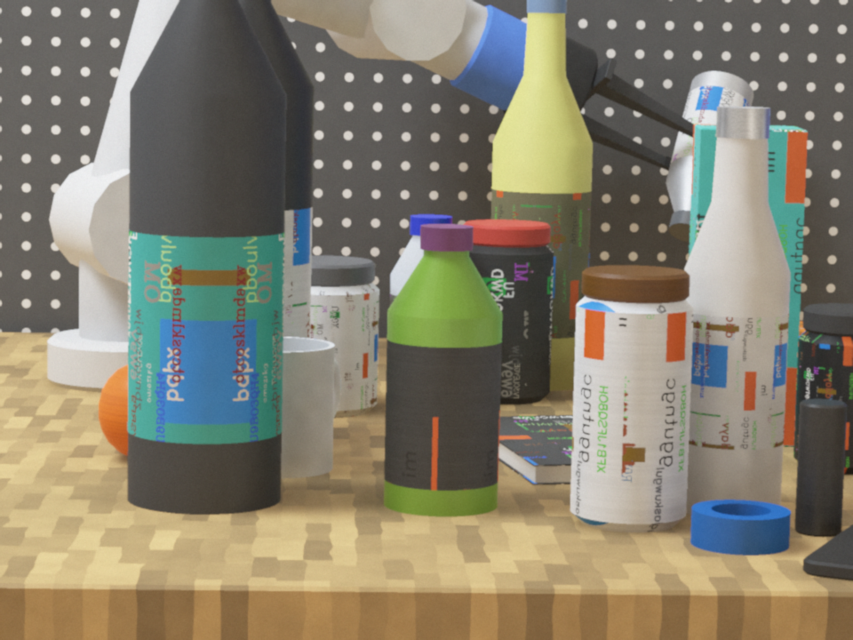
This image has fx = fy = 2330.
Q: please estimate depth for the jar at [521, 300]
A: 168cm
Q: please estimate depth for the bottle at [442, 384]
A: 130cm
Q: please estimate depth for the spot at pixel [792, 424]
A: 155cm
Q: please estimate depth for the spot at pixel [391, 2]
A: 185cm
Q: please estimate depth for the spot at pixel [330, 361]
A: 142cm
